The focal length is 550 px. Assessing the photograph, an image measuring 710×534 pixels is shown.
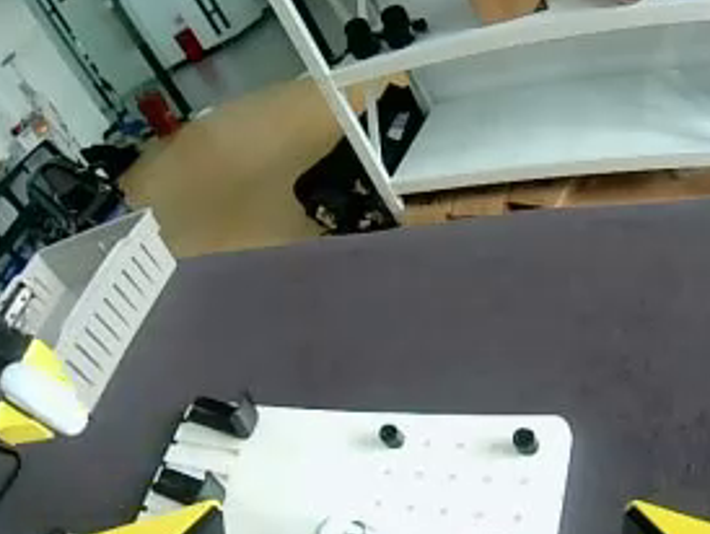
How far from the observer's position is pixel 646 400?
0.256 m

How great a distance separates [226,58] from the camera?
4275 millimetres

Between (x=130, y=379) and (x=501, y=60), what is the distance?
172.1cm

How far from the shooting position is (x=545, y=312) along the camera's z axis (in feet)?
1.096

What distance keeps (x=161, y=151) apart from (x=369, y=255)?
420.1cm

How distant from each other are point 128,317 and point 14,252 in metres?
3.551

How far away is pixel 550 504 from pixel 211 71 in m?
4.723

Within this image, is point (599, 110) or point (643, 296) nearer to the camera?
point (643, 296)

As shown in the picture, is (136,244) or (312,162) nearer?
(136,244)

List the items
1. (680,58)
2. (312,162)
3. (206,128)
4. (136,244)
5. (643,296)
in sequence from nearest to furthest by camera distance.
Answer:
(643,296), (136,244), (680,58), (312,162), (206,128)

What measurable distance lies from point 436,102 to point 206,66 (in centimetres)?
303.7

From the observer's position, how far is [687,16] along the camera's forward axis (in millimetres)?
989

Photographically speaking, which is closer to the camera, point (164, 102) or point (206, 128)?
point (206, 128)

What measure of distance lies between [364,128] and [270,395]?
4.808 ft

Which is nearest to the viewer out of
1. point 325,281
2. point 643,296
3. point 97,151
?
point 643,296

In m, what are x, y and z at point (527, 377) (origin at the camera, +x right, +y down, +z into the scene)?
(0.100, 0.064, 0.305)

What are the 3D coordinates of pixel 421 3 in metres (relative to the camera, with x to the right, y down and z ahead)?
(0.192, -0.889, 1.687)

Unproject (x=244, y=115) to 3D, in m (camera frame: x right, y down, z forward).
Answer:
(-0.797, -1.076, 3.747)

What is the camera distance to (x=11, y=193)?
3.177 metres

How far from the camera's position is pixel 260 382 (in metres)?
0.418

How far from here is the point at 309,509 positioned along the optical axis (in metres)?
0.302

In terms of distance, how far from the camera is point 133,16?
402.6cm

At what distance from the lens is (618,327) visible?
297 millimetres
